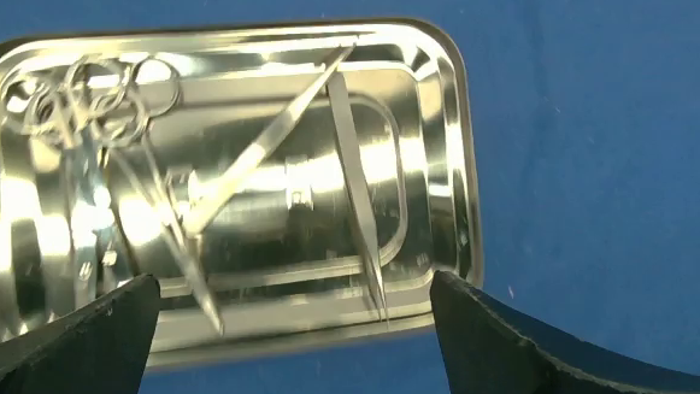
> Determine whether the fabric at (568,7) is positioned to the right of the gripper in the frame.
Yes
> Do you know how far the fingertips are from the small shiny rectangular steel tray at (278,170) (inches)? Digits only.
4.2
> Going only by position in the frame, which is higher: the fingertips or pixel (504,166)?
Pixel (504,166)
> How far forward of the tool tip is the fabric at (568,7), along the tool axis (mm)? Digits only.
183
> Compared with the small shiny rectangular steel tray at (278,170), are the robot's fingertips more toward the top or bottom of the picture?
Bottom
